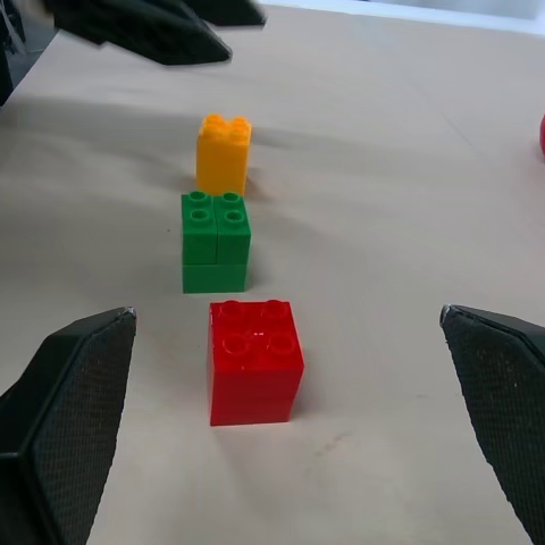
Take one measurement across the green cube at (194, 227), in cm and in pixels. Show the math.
Physical size ≈ 1.6 cm
Opposite edges: (182, 227), (216, 227)
Apparent size = 216 - 182 = 34 px
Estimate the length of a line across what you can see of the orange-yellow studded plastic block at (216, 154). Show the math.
Physical size ≈ 2.8 cm
Opposite edges: (197, 153), (246, 157)
Apparent size = √((246 - 197)² + (157 - 153)²) = 49 px
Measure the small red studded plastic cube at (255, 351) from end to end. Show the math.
Physical size ≈ 4.7 cm
Opposite edges: (253, 302), (258, 422)
Apparent size = √((258 - 253)² + (422 - 302)²) = 120 px
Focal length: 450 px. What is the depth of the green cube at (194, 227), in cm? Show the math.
Distance = focal length · physical size / apparent size = 450 · 1.6 / 34 = 21.2 cm
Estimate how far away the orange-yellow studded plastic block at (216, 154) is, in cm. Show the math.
Distance = focal length · physical size / apparent size = 450 · 2.8 / 49 = 25.7 cm
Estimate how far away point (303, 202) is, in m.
0.290
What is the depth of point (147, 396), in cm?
17.9
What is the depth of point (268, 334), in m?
0.165
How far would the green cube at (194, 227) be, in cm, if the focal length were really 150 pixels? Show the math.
Distance = focal length · physical size / apparent size = 150 · 1.6 / 34 = 7.1 cm
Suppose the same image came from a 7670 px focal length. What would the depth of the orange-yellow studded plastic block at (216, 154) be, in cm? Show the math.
Distance = focal length · physical size / apparent size = 7670 · 2.8 / 49 = 438.3 cm
